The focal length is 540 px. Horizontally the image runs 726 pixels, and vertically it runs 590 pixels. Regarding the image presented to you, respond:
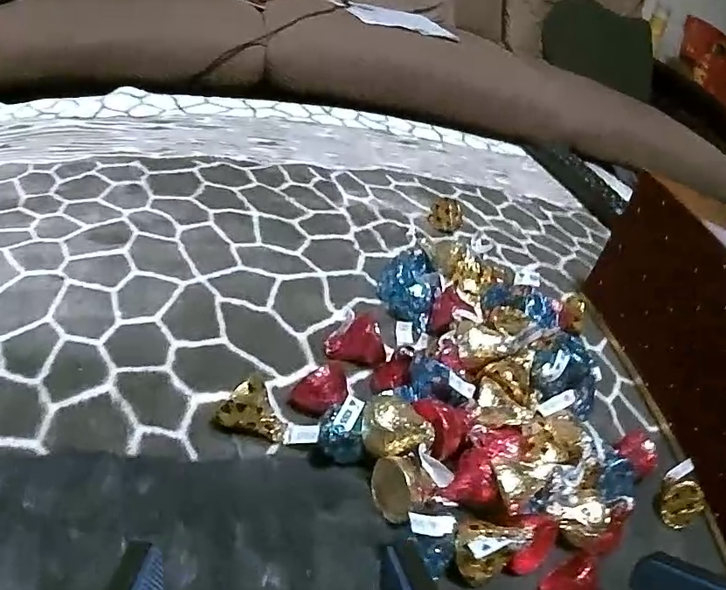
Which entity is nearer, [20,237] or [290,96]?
[20,237]

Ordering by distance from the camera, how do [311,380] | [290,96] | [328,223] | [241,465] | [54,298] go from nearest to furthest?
[241,465], [311,380], [54,298], [328,223], [290,96]

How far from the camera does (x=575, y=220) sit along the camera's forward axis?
43.1cm

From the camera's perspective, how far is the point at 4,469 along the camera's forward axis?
14.2 cm

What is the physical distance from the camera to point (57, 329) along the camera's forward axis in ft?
0.65

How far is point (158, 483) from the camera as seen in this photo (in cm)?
15.5

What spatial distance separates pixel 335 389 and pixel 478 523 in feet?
0.23

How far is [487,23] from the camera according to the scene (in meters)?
1.37

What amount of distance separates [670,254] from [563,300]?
80 millimetres

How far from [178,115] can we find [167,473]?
0.33 meters

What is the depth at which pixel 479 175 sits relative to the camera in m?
0.44

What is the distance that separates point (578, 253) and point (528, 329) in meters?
0.18

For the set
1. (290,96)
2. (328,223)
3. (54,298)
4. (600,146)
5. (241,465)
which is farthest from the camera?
(600,146)

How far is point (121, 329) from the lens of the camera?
0.21m

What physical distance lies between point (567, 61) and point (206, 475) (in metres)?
1.53

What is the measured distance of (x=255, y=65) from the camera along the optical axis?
853mm

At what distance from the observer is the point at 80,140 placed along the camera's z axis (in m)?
0.34

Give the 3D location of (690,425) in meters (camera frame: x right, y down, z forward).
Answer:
(0.167, 0.053, 0.230)

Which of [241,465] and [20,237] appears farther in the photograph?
[20,237]

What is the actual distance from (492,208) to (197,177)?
208mm

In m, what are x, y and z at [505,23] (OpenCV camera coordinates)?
(0.426, -0.793, 1.378)

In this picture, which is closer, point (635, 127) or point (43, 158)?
point (43, 158)

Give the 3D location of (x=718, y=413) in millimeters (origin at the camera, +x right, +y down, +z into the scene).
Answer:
(172, 43, 214)
